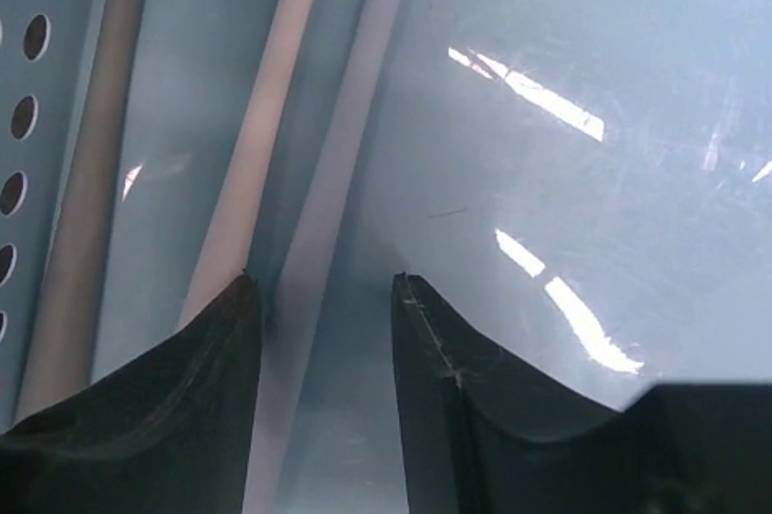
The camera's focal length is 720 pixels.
Only counting the approach direction, the blue basket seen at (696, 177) is forward of the fingertip plane by 0.4 inches.
The toothbrush handle seen at (220, 267) is located 0.7 inches from the end effector's fingertips.
In the left-right direction, the blue basket is displaced from the claw by 3.2 inches to the right.
